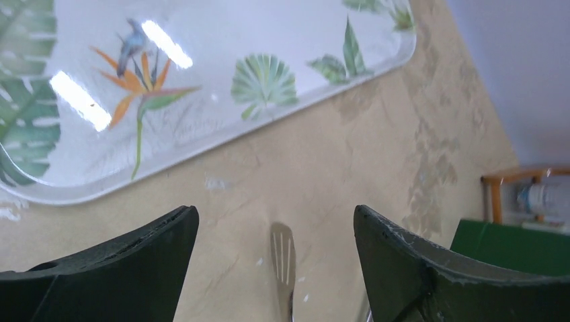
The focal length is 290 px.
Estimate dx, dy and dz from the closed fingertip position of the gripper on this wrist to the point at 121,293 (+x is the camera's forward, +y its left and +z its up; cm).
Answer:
(-6.8, 4.0, -1.2)

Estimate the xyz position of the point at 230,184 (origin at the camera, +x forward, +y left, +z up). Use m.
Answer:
(0.264, 0.054, -0.019)

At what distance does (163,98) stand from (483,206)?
528 mm

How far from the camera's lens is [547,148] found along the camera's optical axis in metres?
0.546

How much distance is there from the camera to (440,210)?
0.432 meters

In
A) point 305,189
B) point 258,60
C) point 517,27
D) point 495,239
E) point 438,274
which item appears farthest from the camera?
point 517,27

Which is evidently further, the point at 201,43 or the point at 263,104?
the point at 263,104

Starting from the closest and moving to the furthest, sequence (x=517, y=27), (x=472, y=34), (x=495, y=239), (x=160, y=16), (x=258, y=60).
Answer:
(x=160, y=16) < (x=258, y=60) < (x=495, y=239) < (x=517, y=27) < (x=472, y=34)

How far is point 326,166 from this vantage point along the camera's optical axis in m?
0.322

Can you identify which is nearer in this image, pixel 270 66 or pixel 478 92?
pixel 270 66

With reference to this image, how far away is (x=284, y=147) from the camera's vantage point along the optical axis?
0.295 m

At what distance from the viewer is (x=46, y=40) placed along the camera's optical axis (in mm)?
194

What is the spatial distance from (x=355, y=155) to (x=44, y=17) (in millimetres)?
302

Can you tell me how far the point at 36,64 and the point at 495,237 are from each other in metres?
0.520

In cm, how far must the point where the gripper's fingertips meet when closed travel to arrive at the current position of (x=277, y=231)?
14.7

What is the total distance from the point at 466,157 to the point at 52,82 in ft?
1.756

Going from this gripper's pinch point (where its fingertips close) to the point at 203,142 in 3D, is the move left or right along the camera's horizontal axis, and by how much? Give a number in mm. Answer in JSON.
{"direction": "left", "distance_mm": 65}

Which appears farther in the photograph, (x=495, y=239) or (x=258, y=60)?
(x=495, y=239)

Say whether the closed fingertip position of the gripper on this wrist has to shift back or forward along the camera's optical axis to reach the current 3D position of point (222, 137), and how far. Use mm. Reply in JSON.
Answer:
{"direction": "forward", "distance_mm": 100}

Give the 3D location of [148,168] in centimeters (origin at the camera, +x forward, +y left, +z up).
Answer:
(22.1, 10.7, -0.3)

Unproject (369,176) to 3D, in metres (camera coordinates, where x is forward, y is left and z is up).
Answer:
(0.356, -0.099, -0.016)

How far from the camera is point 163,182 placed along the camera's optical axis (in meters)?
0.235

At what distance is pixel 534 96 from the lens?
49.4 cm

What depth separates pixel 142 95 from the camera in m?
0.223

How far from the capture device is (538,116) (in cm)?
51.3

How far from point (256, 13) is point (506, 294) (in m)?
0.288

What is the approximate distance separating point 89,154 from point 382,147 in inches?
12.22
